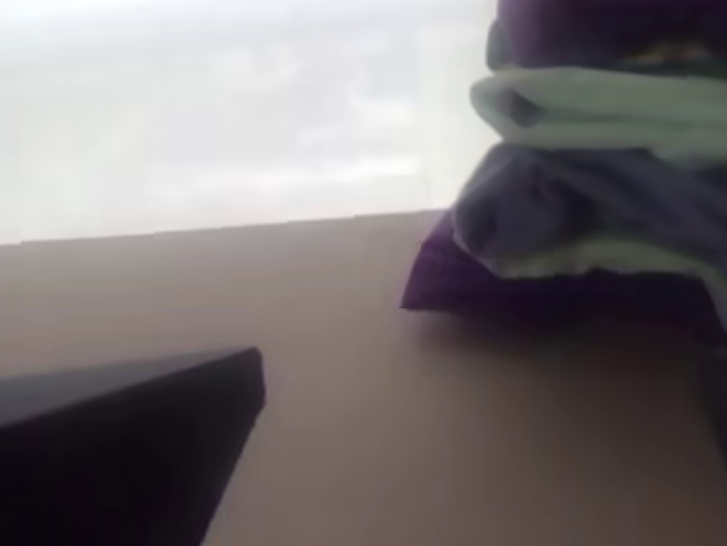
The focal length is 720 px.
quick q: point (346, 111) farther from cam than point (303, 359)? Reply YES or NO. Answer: YES.
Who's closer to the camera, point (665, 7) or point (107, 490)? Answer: Point (107, 490).
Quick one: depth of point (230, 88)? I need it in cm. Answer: About 69.6 centimetres.
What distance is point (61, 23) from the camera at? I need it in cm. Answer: About 68.0 centimetres.
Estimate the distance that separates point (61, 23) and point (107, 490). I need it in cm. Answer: About 73.4 centimetres.
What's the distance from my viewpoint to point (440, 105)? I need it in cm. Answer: About 68.3 centimetres.
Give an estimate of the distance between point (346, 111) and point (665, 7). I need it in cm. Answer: About 43.9 centimetres.
